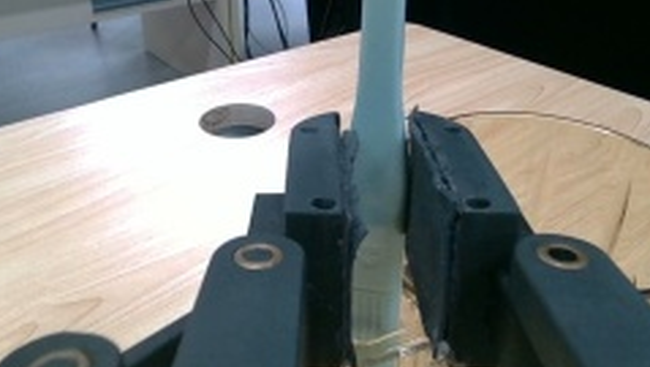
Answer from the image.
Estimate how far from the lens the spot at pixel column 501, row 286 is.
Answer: 0.079 metres
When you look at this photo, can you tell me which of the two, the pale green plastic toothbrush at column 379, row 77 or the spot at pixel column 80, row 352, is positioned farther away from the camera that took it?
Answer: the pale green plastic toothbrush at column 379, row 77
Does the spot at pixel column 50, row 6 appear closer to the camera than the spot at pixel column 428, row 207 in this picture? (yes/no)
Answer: no
